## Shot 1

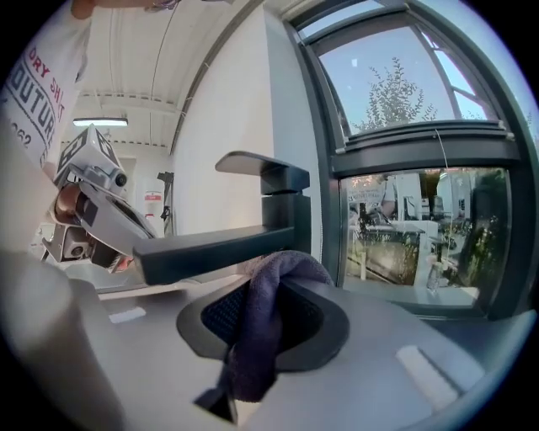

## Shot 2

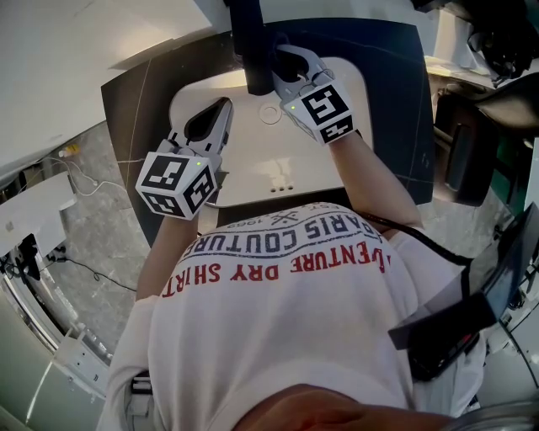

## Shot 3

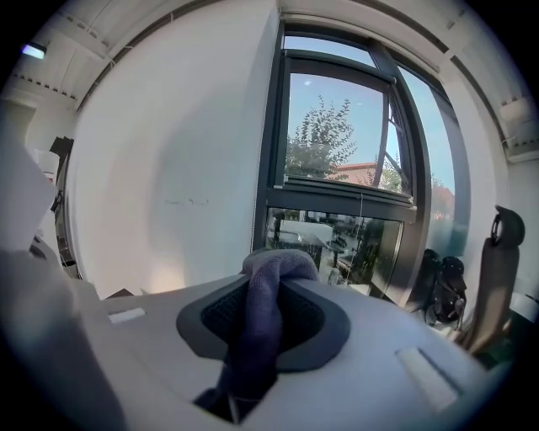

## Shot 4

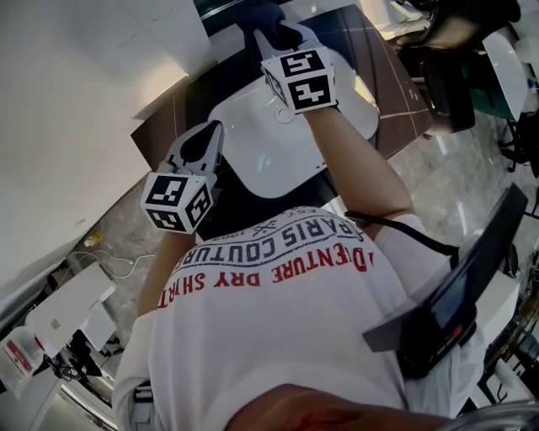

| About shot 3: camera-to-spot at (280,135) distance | 0.462 meters |
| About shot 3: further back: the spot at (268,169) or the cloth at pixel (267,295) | the spot at (268,169) |
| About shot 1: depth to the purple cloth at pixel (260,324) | 0.081 meters |
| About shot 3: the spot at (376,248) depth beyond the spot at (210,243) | 0.373 meters |
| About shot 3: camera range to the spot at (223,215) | 0.214 meters |
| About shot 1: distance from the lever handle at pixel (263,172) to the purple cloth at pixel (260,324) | 0.134 meters |
